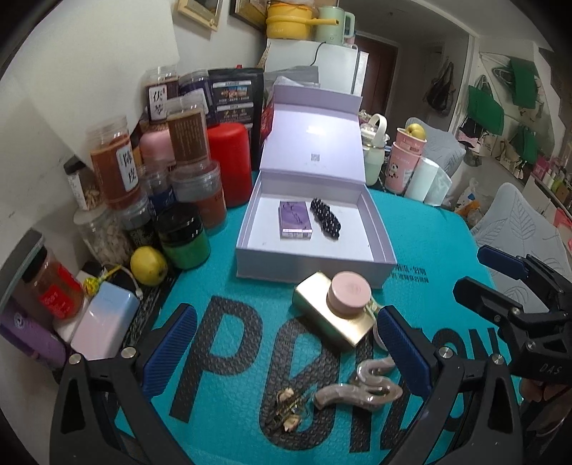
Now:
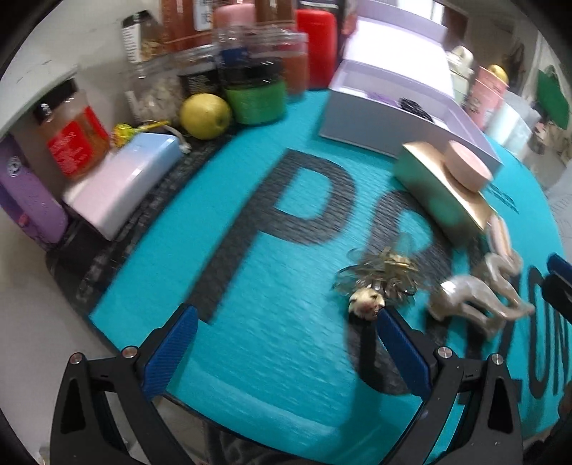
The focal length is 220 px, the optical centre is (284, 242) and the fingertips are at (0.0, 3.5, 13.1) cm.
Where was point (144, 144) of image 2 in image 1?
[112, 300]
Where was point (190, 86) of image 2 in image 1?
[132, 237]
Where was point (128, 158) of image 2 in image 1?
[103, 313]
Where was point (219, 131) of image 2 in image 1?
[161, 280]
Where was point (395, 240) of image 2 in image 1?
[290, 362]
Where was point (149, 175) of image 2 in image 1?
[122, 327]
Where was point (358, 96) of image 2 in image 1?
[256, 250]
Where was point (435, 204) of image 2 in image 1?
[323, 326]
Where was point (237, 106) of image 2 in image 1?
[171, 257]
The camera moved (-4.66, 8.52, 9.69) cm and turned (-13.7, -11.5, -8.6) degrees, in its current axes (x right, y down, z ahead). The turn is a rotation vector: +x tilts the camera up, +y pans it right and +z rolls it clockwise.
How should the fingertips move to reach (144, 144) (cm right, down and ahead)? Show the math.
Match in image 1: (112, 300)
Lens distortion: too large to triangulate
Depth ≈ 17.6 cm
Right of the camera ≈ -14.3 cm
Down from the camera ≈ -10.0 cm
Offset = (right, down, depth) − fingertips = (-14.3, -10.0, 17.6) − (0.0, 3.5, 13.1) = (-14.3, -13.5, 4.5) cm
Would closing now pinch that exact spot? no
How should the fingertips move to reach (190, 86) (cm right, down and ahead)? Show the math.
Match in image 1: (132, 237)
Lens distortion: too large to triangulate
Depth ≈ 19.8 cm
Right of the camera ≈ -11.4 cm
Down from the camera ≈ -18.8 cm
Offset = (right, down, depth) − fingertips = (-11.4, -18.8, 19.8) − (0.0, 3.5, 13.1) = (-11.4, -22.3, 6.7) cm
Would closing now pinch that exact spot? no
